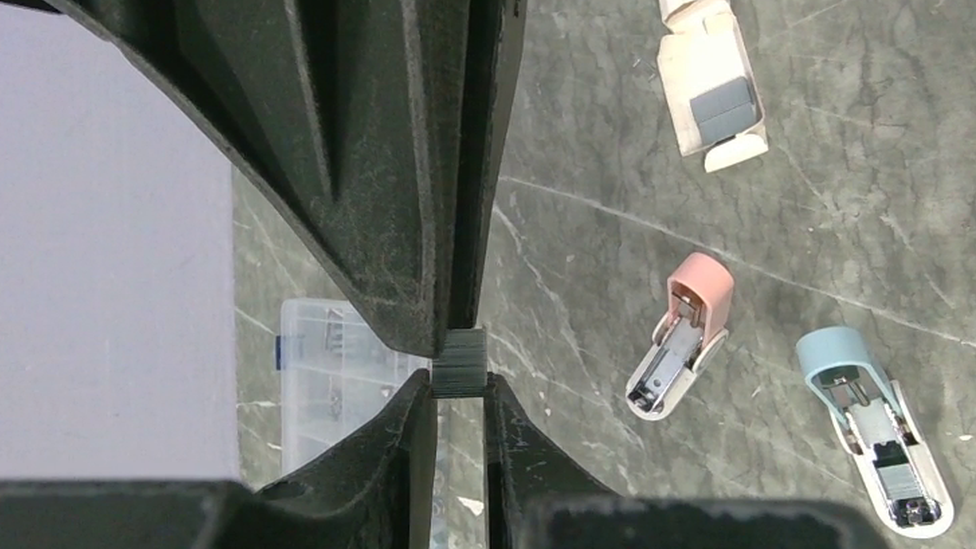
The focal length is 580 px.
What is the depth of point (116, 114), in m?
0.471
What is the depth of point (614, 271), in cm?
32.5
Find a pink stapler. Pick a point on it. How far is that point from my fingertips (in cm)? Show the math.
Where the fingertips would meet: pixel (462, 382), depth ~ 14.9 cm
Pink stapler: pixel (690, 333), depth ~ 28.1 cm
Forward = object depth - fingertip depth = 28.1 - 14.9 = 13.2 cm
Right of the fingertips ~ 10.6 cm
Down from the fingertips ~ -0.8 cm
Distance = sqrt(forward**2 + right**2 + down**2) = sqrt(13.2**2 + 10.6**2 + (-0.8)**2) = 16.9 cm
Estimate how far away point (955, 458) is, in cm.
23.9
